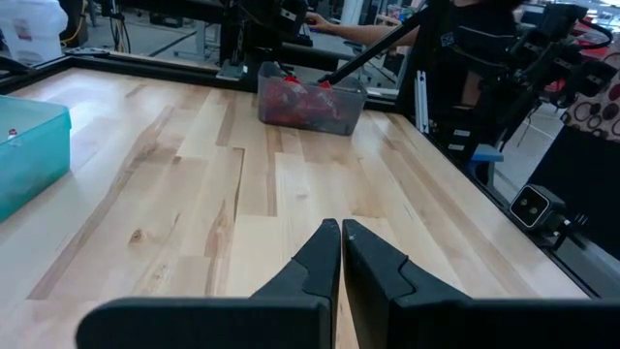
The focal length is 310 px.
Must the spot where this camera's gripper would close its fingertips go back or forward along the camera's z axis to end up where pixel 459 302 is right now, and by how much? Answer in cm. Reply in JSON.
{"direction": "back", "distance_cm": 7.2}

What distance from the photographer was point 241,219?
0.326 m

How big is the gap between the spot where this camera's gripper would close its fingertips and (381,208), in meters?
0.293

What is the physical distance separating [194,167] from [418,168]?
1.133ft

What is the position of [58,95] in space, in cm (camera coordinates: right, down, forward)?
(-40.8, -13.1, 49.7)

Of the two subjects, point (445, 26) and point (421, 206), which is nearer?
point (421, 206)

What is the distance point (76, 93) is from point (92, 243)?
1.256 ft

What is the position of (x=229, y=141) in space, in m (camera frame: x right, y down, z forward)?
(-0.127, -0.055, 0.474)

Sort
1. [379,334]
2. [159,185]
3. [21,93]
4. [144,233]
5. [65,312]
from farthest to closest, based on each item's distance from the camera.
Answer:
1. [21,93]
2. [159,185]
3. [144,233]
4. [65,312]
5. [379,334]

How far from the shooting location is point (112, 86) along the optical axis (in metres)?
0.574

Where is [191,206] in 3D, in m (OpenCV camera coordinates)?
(-0.128, 0.030, 0.329)

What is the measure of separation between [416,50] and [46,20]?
3465 millimetres

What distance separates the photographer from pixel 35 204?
0.290 meters

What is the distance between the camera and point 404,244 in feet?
1.115

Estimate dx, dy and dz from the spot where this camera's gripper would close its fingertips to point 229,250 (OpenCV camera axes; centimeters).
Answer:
(-8.6, 4.8, 17.6)

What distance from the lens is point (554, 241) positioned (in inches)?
15.01

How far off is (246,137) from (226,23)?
0.535 meters

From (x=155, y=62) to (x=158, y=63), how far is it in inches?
0.41

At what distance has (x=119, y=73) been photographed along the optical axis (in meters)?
0.643

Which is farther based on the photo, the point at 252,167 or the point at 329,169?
the point at 329,169

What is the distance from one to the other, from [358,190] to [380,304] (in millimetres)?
358

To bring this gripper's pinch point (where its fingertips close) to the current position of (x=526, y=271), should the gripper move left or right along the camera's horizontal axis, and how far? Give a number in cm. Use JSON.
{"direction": "right", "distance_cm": 22.2}

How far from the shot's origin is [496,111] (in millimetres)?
811

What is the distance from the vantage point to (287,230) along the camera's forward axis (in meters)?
0.325

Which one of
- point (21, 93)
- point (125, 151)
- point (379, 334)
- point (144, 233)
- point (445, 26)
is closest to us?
point (379, 334)

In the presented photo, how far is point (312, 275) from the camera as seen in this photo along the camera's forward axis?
66mm

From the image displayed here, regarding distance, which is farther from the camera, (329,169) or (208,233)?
(329,169)
